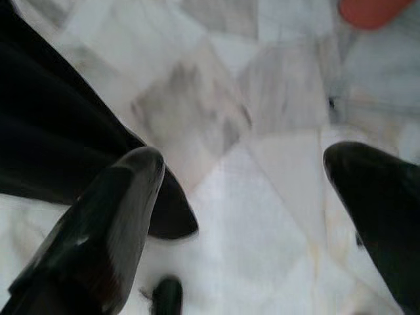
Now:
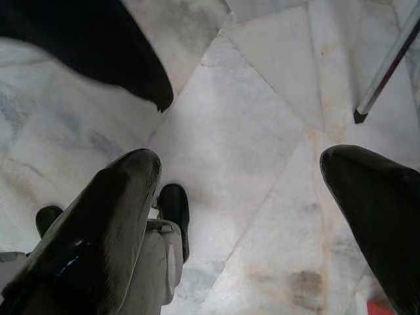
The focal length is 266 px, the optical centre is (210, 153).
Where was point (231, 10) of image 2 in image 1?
[252, 122]
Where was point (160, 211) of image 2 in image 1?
[154, 304]
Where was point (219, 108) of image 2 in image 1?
[229, 208]
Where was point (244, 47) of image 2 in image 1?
[260, 156]
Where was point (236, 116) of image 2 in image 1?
[244, 218]
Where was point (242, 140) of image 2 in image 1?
[246, 243]
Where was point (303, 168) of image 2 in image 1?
[302, 283]
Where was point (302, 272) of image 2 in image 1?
out of view
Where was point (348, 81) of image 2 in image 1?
hidden
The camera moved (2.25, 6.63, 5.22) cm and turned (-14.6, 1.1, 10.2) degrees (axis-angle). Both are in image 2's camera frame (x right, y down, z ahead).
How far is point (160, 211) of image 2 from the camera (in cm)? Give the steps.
Same point in image 1: (154, 304)
Lens distortion: small
Corrected for the turn = (154, 304) rotated by (14.6, -1.1, -10.2) degrees = (174, 232)
Disparity in y = 232 - 211 = 21 px
Pixels from centre = 232 - 153 = 79 px
Depth = (focal length * move down - pixels from centre * move ahead) / disparity = (266 * 6.63 - 79 * 5.22) / 21 = (1763.58 - 412.38) / 21 = 1351.2 / 21 = 64.3 cm
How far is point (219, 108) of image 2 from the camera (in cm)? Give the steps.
Same point in image 1: (229, 208)
Lens distortion: small
Corrected for the turn = (229, 208) rotated by (14.6, -1.1, -10.2) degrees = (227, 136)
Disparity in y = 136 - 108 = 28 px
Pixels from centre = 136 - 153 = -17 px
Depth = (focal length * move down - pixels from centre * move ahead) / disparity = (266 * 6.63 - (-17) * 5.22) / 28 = (1763.58 - (-88.74)) / 28 = 1852.32 / 28 = 66.2 cm
